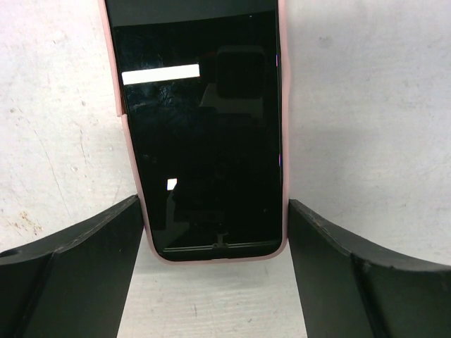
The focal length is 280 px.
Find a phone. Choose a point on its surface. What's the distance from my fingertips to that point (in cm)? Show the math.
Where the fingertips would meet: pixel (214, 204), depth ≈ 14.9 cm
Phone: pixel (202, 86), depth ≈ 12.4 cm
Ahead = object depth - fingertip depth = 12.4 - 14.9 = -2.5 cm
Right of the fingertips ≈ -0.5 cm
Down from the fingertips ≈ -5.6 cm
Total distance = √(ahead² + right² + down²) = √((-2.5)² + (-0.5)² + (-5.6)²) = 6.2 cm
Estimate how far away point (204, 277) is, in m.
0.168
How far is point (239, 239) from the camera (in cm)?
14.5
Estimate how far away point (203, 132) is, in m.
0.130
